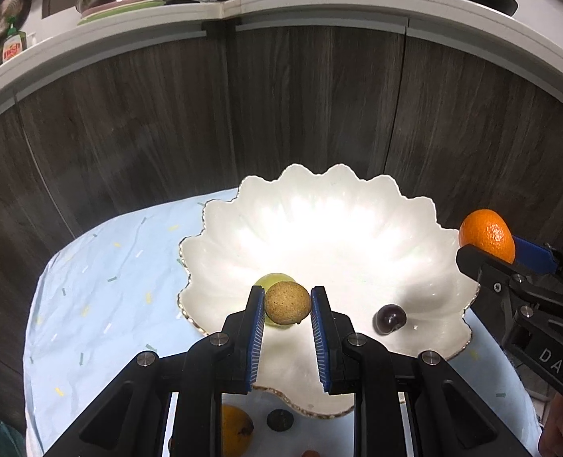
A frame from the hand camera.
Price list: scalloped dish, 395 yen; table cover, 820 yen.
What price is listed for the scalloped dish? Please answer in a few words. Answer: 395 yen
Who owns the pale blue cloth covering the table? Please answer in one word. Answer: Unknown
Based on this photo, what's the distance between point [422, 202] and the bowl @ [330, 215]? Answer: 5 inches
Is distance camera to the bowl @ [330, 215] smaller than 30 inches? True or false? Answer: true
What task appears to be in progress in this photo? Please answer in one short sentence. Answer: Robotic grippers appear to be moving round, fruit-like items into or out of a white bowl.
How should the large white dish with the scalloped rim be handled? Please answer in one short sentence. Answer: It should be lifted gently and kept level, as its rim could chip and its contents could roll out.
